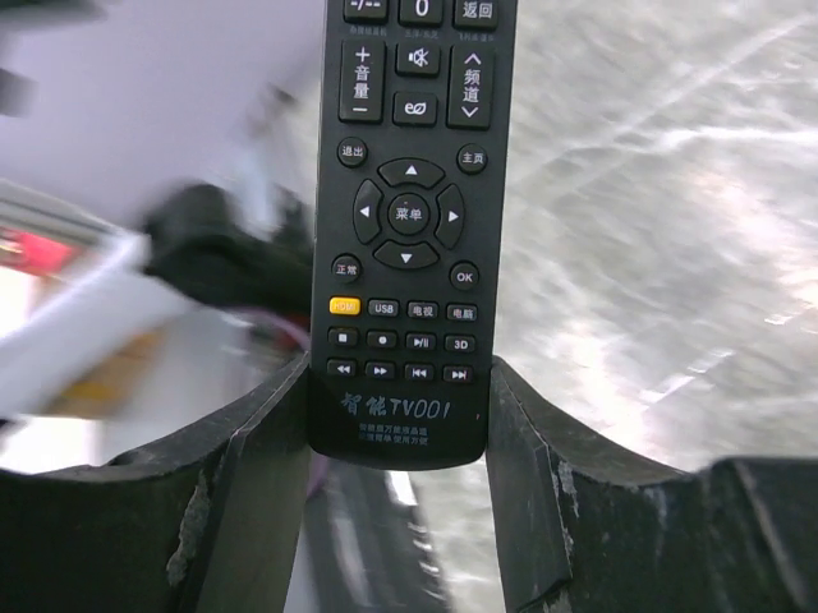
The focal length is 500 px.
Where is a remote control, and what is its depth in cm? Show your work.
Location: (416, 96)
Endpoints: (315, 228), (500, 237)
Size in pixels = sqrt((500 - 315)**2 + (237 - 228)**2) = 185 px
True size ~ 4.5 cm
Depth = focal length * true size / size in pixels = 500 * 4.5 / 185 = 12.2 cm
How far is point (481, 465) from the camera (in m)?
0.31
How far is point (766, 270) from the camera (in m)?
0.24
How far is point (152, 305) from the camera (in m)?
0.40
